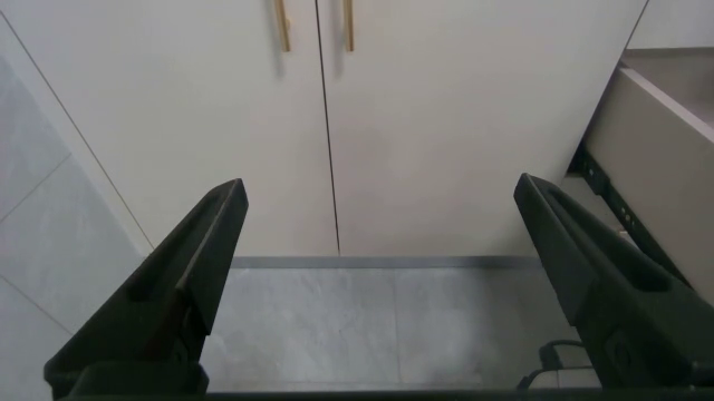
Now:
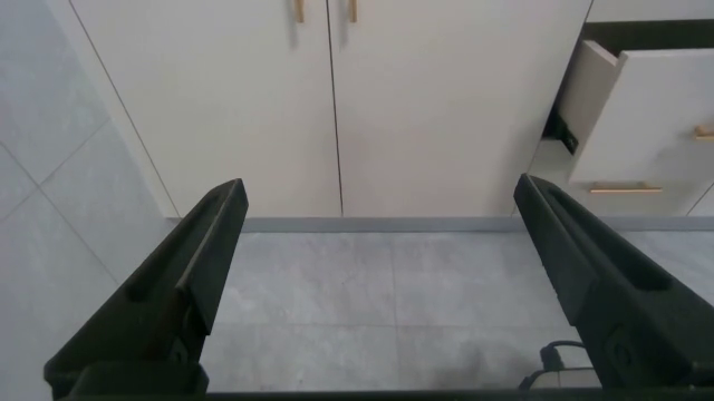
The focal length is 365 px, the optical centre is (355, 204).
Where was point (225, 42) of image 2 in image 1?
[200, 72]
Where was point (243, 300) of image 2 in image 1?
[229, 350]
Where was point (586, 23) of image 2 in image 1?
[627, 49]
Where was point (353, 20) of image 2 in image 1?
[350, 48]
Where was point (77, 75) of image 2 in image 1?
[25, 109]
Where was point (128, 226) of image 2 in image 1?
[95, 275]
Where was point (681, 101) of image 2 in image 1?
out of view
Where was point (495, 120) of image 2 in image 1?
[515, 157]
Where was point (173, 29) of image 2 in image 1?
[137, 57]
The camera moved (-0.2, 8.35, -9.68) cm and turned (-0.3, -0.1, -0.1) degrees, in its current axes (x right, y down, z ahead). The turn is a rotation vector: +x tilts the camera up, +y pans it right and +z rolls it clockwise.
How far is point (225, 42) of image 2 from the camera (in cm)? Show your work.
In image 1: (200, 72)
Lens distortion: small
Corrected for the turn = (200, 72) rotated by (0.3, 0.1, 0.1) degrees = (201, 70)
Shift in y = 70 - 42 = 28 px
Pixels from centre = 70 - 204 = -134 px
Depth = (focal length * move down - pixels from centre * move ahead) / shift = (365 * 8.35 - (-134) * (-9.68)) / 28 = (3047.75 - 1297.12) / 28 = 1750.63 / 28 = 62.5 cm
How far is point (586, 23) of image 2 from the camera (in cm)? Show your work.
In image 1: (627, 49)
Lens distortion: small
Corrected for the turn = (627, 49) rotated by (0.3, 0.1, 0.1) degrees = (629, 47)
Shift in x = 629 - 586 = 43 px
Pixels from centre = 629 - 355 = 274 px
Depth = (focal length * move right - pixels from centre * move ahead) / shift = (365 * (-0.2) - 274 * (-9.68)) / 43 = (-73 - (-2652.32)) / 43 = 2579.32 / 43 = 60.0 cm
